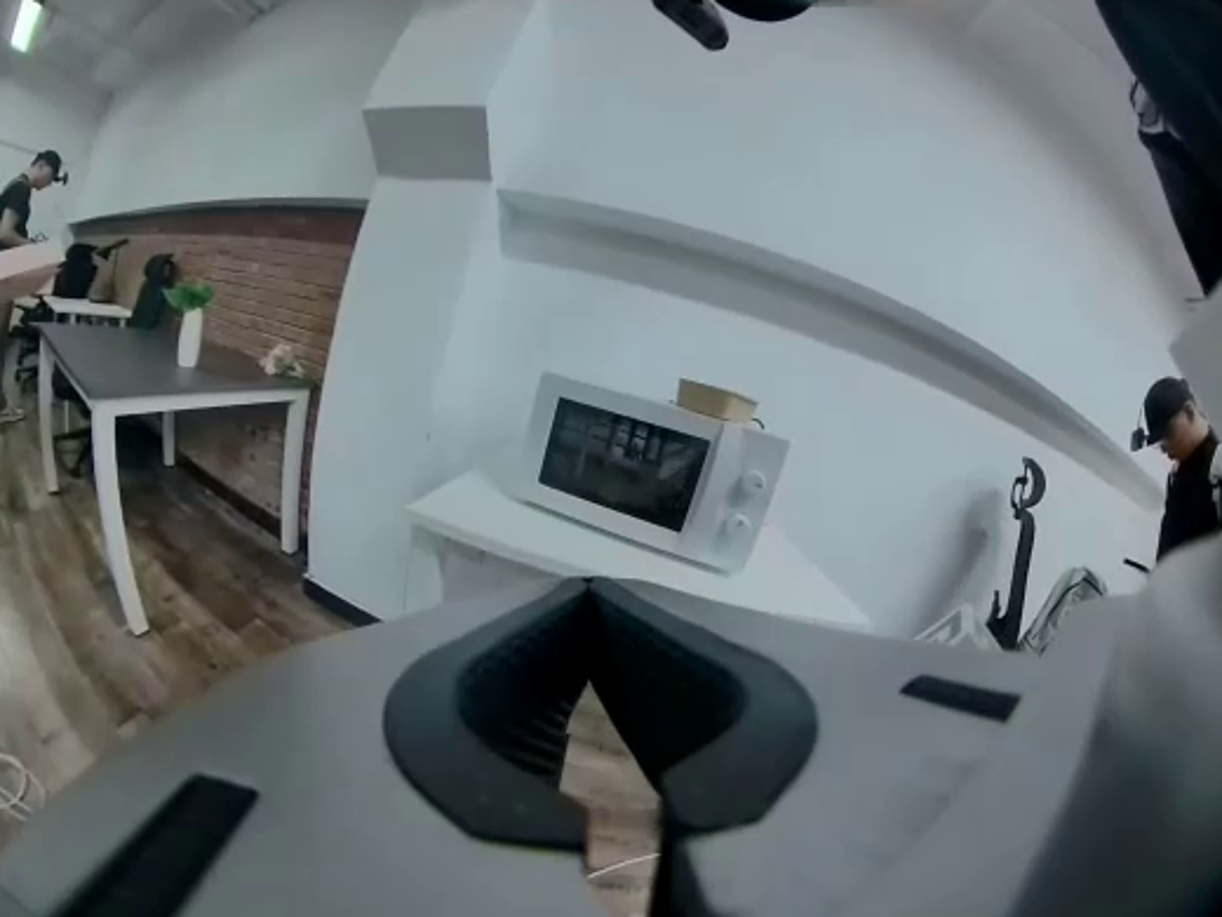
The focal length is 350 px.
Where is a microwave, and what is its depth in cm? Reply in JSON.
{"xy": [659, 473], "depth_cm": 57.2}
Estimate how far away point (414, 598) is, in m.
0.560
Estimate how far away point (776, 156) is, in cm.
80.7
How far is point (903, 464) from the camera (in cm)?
97.3
